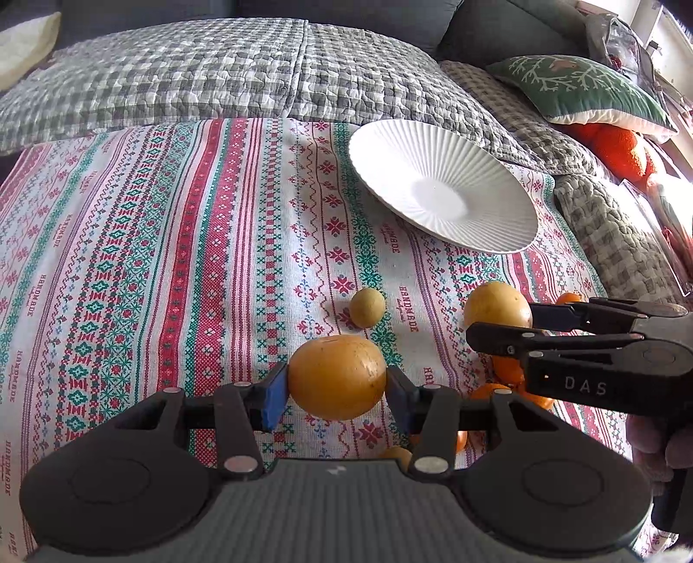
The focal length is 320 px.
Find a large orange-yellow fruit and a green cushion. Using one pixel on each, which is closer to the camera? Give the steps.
Large orange-yellow fruit: pixel (337, 383), depth ≈ 13.8 cm
Green cushion: pixel (576, 91), depth ≈ 38.0 cm
Comparison: 13.8 < 38.0
Closer to the camera: large orange-yellow fruit
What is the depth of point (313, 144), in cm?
31.9
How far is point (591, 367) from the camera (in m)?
0.098
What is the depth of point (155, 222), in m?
0.239
